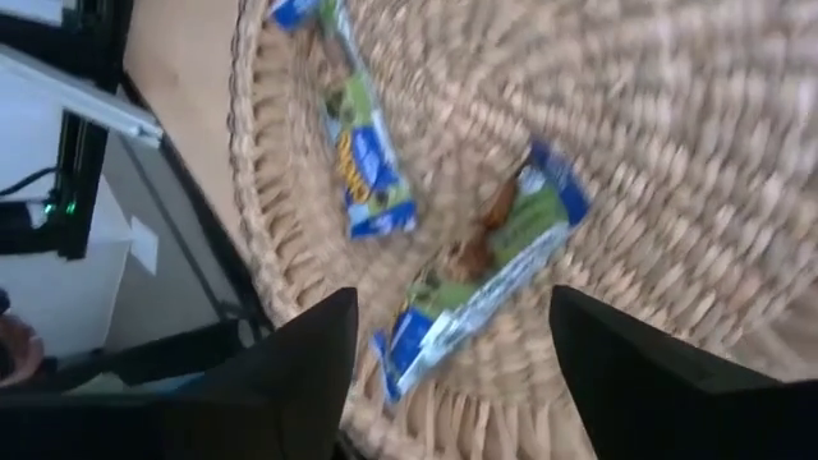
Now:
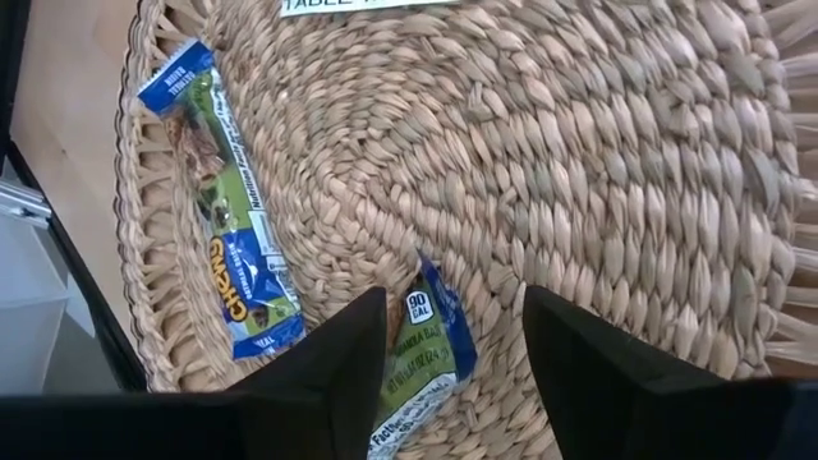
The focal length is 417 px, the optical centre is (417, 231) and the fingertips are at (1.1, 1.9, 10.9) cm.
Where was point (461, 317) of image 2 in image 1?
[571, 184]
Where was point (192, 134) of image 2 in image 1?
[323, 44]
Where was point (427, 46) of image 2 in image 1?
out of view
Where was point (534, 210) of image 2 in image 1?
[639, 99]
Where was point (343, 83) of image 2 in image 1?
out of view
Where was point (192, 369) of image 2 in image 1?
[298, 261]
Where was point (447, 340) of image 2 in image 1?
[560, 199]
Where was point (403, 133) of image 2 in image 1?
[520, 38]
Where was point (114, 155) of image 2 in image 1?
[229, 75]
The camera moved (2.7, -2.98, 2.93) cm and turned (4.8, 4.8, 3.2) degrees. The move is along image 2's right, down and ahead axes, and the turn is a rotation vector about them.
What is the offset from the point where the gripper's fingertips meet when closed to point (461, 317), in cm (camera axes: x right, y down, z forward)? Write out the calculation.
Same point in image 1: (571, 184)
Lens distortion: small
Without the rotation = (571, 184) rotated by (-4.8, -4.8, -3.2) degrees = (530, 213)
Disparity in y = 213 − 317 = -104 px
Pixels from centre = 213 − 231 = -18 px
Depth = (focal length × move down − pixels from centre × move ahead) / disparity = (417 × (-2.98) − (-18) × 2.93) / (-104) = (-1242.66 − (-52.74)) / (-104) = -1189.92 / (-104) = 11.4 cm
Right of the camera = (x − centre x) × depth / focal length = (461 − 417) × 11.4 / 417 = 1.2 cm
Down from the camera = (y − centre y) × depth / focal length = (317 − 231) × 11.4 / 417 = 2.4 cm
From the fingertips = (right, down, depth) − fingertips = (1.2, 2.4, 11.4) − (1.1, 1.9, 10.9) = (0.1, 0.5, 0.5) cm
Between the fingers? yes
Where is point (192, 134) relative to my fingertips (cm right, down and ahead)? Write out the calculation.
Same point in image 1: (323, 44)
Lens distortion: small
Without the rotation = (323, 44) rotated by (-4.8, -4.8, -3.2) degrees = (280, 87)
Disparity in x = 280 − 192 = 88 px
Pixels from centre = 280 − 417 = -137 px
Depth = (focal length × move right − pixels from centre × move ahead) / disparity = (417 × 2.7 − (-137) × 2.93) / 88 = (1125.9 − (-401.41)) / 88 = 1527.31 / 88 = 17.4 cm
Right of the camera = (x − centre x) × depth / focal length = (192 − 417) × 17.4 / 417 = -9.4 cm
Down from the camera = (y − centre y) × depth / focal length = (134 − 231) × 17.4 / 417 = -4.0 cm
From the fingertips = (right, down, depth) − fingertips = (-9.4, -4.0, 17.4) − (1.1, 1.9, 10.9) = (-10.5, -5.9, 6.5) cm
Between the fingers? no
